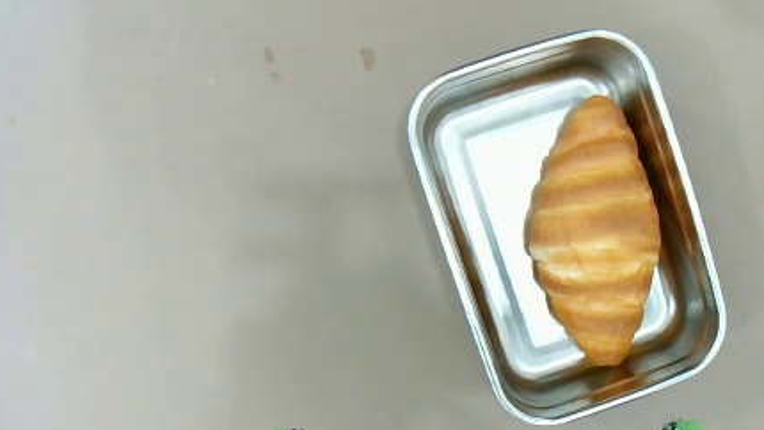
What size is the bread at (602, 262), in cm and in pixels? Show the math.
Physical span ≈ 12.5 cm
Edge pixels: (561, 131), (630, 350)
Span in the image = √((630 - 561)² + (350 - 131)²) = 230 px
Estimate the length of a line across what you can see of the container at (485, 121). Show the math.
Physical span ≈ 19.1 cm
Edge pixels: (512, 53), (628, 400)
Span in the image = √((628 - 512)² + (400 - 53)²) = 366 px
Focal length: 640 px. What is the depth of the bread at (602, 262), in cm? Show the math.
Depth = focal length × physical span / span in the image = 640 × 12.5 / 230 = 34.8 cm
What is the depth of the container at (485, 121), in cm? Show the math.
Depth = focal length × physical span / span in the image = 640 × 19.1 / 366 = 33.4 cm
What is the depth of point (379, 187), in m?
0.360
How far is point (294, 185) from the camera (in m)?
0.359
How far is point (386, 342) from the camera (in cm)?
37.0
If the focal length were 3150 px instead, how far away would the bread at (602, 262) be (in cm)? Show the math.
Depth = focal length × physical span / span in the image = 3150 × 12.5 / 230 = 171.2 cm
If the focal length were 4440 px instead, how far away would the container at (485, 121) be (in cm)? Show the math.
Depth = focal length × physical span / span in the image = 4440 × 19.1 / 366 = 231.7 cm
